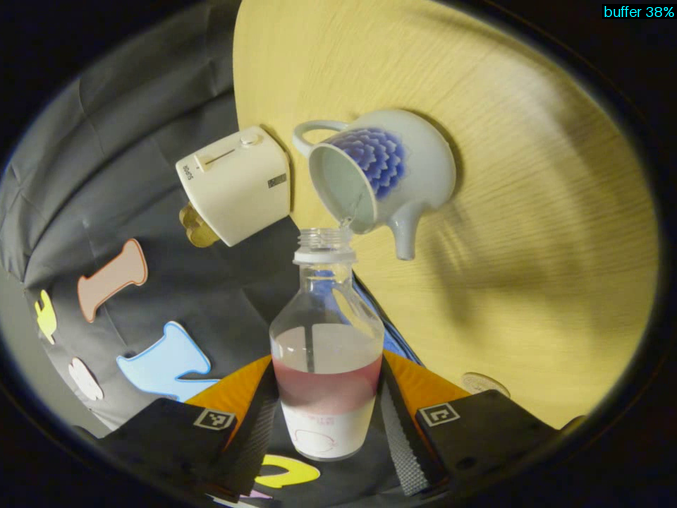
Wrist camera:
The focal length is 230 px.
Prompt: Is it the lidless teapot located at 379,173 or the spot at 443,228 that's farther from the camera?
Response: spot at 443,228

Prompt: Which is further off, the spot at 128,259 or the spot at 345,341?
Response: spot at 128,259

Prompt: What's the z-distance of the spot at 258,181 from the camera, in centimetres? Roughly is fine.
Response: 29

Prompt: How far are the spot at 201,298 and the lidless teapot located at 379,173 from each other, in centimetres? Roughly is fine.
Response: 49

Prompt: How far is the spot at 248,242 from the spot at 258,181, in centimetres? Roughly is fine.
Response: 23

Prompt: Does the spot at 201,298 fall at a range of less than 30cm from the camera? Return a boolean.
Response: False

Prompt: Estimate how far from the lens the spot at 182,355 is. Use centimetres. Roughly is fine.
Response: 38

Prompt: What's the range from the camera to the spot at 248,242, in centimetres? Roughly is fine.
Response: 49

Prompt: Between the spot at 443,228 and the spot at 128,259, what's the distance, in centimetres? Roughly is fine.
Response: 65

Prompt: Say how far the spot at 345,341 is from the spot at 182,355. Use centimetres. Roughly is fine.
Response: 51

